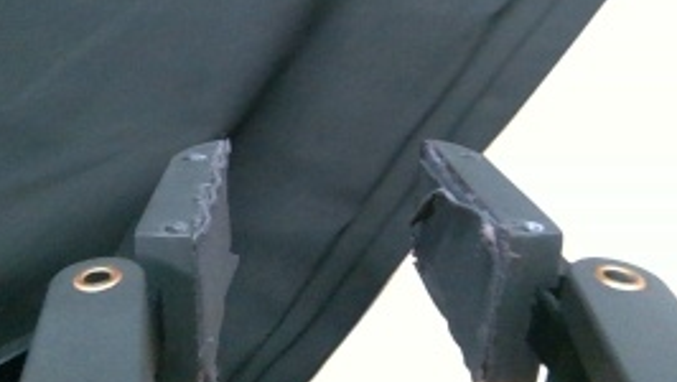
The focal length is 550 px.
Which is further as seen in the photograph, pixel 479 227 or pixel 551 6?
pixel 551 6

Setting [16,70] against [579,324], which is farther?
[16,70]

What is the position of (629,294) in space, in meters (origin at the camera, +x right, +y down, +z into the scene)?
(0.034, 0.012, 0.070)

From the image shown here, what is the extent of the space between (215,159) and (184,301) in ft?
0.106

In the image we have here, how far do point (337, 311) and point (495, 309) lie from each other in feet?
0.254

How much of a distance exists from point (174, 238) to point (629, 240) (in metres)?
0.133

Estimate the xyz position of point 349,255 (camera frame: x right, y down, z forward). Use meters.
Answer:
(0.003, 0.018, 0.157)

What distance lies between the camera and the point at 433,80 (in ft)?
0.577

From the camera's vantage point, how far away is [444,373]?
0.490 feet

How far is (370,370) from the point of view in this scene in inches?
5.89

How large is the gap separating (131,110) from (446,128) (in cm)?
10.0

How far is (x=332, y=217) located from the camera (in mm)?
162

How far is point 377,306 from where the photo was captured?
15.2 cm

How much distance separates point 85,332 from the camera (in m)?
0.060

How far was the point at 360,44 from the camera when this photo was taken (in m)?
0.180

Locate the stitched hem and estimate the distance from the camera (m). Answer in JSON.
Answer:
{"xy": [454, 115], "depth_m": 0.174}

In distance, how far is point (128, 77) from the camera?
0.573ft
